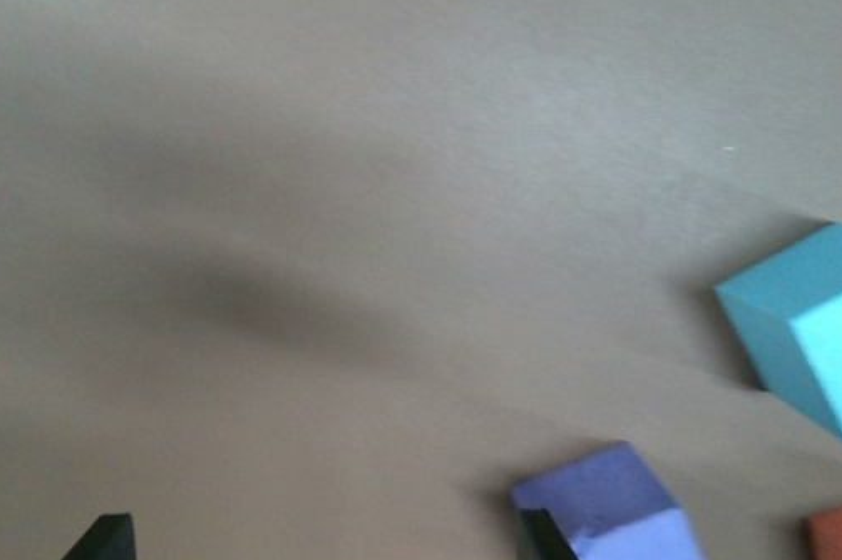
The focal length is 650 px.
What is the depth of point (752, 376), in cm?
30.3
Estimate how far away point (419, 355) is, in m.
0.305
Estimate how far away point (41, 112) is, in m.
0.285
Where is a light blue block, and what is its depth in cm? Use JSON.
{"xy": [814, 313], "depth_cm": 23.7}
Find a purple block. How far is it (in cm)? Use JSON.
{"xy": [628, 532], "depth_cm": 25.9}
